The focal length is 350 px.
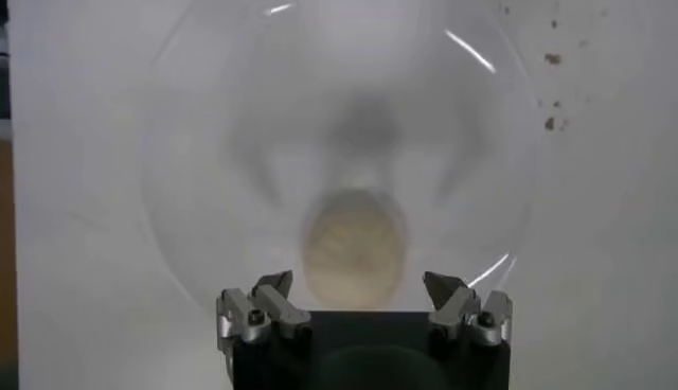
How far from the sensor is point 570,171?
1.003ft

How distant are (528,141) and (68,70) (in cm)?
38.1

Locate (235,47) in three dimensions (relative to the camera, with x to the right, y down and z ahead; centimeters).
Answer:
(-8.3, -11.6, 26.8)

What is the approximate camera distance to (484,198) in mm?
299

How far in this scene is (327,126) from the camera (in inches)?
11.32

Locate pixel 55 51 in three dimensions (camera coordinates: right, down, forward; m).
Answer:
(-0.229, -0.115, 0.274)

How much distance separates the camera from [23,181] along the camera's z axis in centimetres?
27.6

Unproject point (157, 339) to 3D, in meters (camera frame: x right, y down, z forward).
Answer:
(-0.155, 0.119, 0.287)

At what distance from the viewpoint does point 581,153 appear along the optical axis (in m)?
0.306

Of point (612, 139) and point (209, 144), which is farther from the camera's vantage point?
point (612, 139)

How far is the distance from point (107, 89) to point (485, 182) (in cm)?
32.2

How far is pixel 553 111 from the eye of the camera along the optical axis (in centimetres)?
30.2

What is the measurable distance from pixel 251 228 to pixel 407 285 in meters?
0.141

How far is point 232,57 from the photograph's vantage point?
0.269 meters

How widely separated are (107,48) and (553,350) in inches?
18.02

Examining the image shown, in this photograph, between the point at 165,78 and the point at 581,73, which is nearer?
the point at 165,78

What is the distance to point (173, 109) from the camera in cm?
26.5

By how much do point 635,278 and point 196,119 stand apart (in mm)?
405

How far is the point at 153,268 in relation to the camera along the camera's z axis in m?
0.285

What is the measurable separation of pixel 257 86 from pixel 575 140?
27.9cm

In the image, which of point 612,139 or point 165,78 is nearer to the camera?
point 165,78
